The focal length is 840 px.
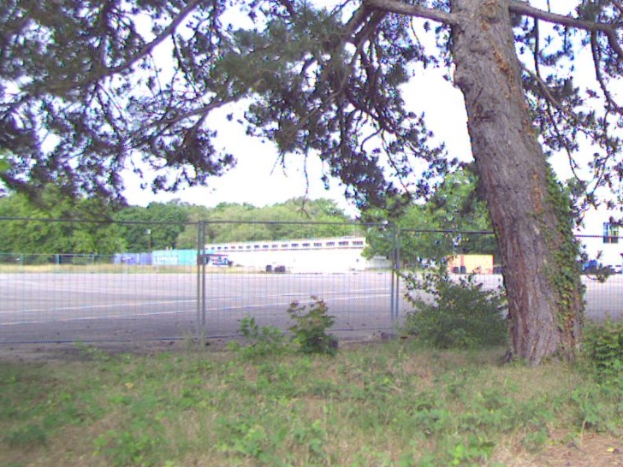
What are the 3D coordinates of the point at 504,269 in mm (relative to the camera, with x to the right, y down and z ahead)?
(2073, 375, 8857)

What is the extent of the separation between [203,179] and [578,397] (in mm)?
9539

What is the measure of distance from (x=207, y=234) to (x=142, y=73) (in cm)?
341

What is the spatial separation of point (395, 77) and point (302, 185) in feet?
8.20

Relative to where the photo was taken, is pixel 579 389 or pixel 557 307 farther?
pixel 557 307

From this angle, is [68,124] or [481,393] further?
[68,124]

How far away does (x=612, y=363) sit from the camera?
7157 millimetres

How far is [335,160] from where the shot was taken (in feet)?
54.0

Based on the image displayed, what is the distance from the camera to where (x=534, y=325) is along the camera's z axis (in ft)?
28.4

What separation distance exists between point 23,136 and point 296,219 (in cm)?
434

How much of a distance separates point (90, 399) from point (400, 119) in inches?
389

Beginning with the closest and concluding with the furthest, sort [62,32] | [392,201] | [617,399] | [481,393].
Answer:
[617,399], [481,393], [62,32], [392,201]

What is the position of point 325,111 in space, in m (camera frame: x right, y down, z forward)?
(0.34, -2.39, 17.35)

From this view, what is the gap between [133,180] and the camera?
47.7ft

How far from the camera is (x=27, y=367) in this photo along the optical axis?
9964mm

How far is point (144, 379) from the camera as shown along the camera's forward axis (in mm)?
7990

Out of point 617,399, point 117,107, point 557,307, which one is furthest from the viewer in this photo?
point 117,107

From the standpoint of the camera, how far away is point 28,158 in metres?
13.1

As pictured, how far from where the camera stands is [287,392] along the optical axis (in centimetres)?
708

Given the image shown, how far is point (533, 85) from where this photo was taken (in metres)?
13.1

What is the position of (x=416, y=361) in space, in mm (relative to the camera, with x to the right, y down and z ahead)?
(1251, 1454, 9860)

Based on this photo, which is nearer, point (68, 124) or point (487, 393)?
point (487, 393)

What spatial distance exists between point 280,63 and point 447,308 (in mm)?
5806
